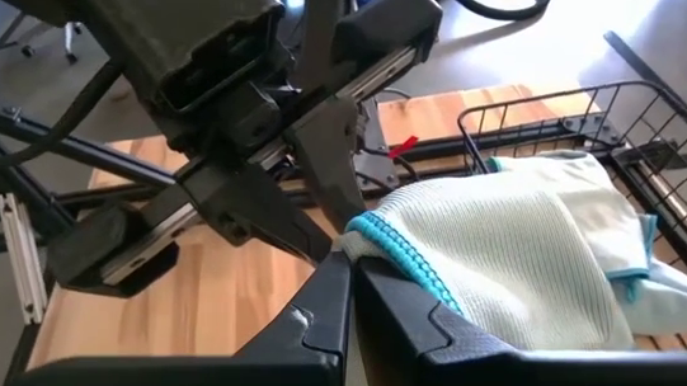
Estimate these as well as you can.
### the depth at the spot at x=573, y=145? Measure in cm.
~56.7cm

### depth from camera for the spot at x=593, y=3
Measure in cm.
~248.9cm

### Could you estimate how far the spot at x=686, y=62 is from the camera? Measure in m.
~2.063m

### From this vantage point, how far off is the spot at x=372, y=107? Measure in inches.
~24.6in

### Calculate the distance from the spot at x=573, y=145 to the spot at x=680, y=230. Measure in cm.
~15.5cm

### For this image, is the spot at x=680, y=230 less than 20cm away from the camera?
No

